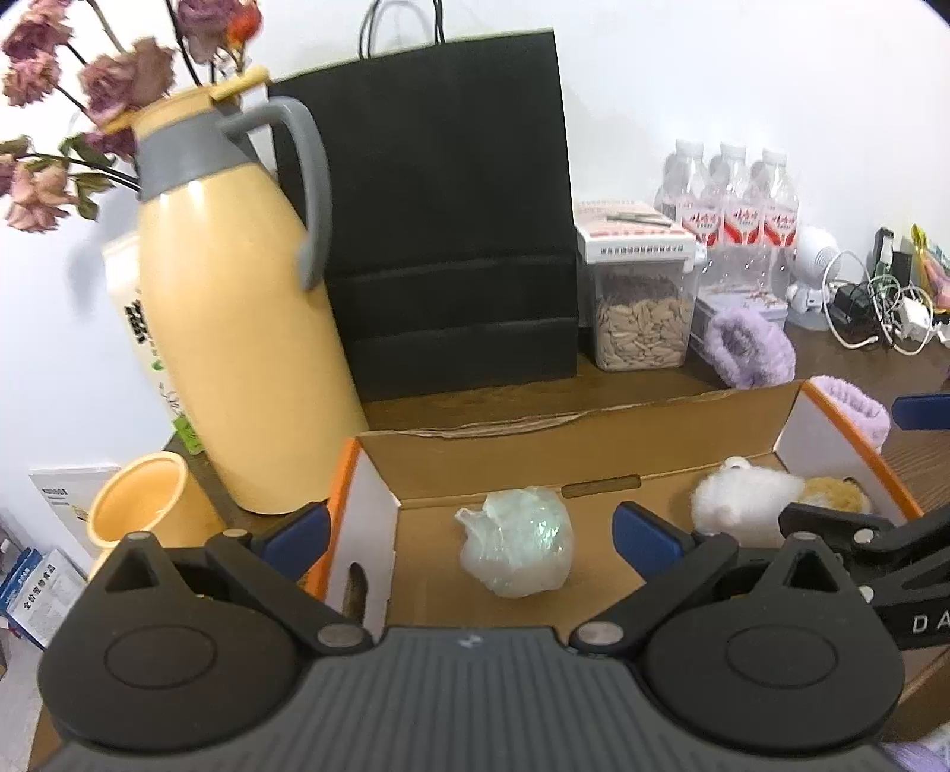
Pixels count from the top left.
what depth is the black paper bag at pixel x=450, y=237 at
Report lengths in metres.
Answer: It's 0.377 m away.
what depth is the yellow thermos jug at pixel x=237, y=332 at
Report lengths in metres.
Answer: It's 0.252 m away.
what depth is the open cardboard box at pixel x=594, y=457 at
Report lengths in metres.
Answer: It's 0.298 m away.
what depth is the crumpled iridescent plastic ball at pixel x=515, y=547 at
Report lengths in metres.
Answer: It's 0.223 m away.
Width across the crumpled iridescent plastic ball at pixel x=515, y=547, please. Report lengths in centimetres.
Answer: Roughly 6.4 cm.
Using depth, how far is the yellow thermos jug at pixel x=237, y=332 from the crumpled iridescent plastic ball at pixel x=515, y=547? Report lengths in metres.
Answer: Estimated: 0.211 m.
